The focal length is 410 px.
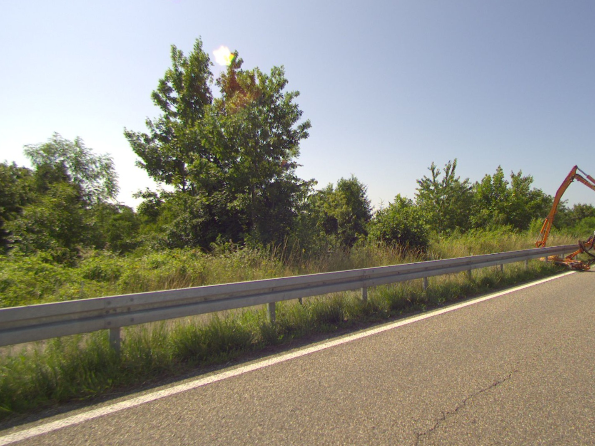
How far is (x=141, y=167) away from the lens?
20.5 meters

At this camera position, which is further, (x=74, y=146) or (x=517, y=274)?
(x=74, y=146)

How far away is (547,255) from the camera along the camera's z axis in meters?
13.5

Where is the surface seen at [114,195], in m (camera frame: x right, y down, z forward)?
(-6.68, -0.99, 15.67)

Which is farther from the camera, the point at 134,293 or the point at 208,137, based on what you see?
the point at 208,137

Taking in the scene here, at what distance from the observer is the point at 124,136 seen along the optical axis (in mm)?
21359

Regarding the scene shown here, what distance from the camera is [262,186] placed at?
1804 centimetres

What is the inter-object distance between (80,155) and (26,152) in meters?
1.62

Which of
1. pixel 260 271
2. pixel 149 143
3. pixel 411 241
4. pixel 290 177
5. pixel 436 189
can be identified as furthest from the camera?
pixel 436 189

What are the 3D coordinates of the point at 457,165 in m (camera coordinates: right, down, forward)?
(9.74, -3.37, 24.54)

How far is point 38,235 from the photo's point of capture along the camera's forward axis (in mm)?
12608

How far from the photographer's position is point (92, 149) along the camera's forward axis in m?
15.3

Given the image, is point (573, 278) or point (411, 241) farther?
point (411, 241)

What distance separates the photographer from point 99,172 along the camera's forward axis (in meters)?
15.4

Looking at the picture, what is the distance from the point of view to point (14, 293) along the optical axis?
267 inches

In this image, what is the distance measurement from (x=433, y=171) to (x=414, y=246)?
40.4 feet

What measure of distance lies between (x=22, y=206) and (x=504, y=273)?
13.6 meters

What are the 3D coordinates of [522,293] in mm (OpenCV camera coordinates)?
(4882, 1464, 8646)

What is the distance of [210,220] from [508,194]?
2494cm

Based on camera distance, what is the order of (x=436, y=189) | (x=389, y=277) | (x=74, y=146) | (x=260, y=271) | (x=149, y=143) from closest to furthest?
1. (x=389, y=277)
2. (x=260, y=271)
3. (x=74, y=146)
4. (x=149, y=143)
5. (x=436, y=189)

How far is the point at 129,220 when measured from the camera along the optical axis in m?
45.0

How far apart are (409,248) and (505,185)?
22.2 m

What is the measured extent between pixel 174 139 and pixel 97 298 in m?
11.8
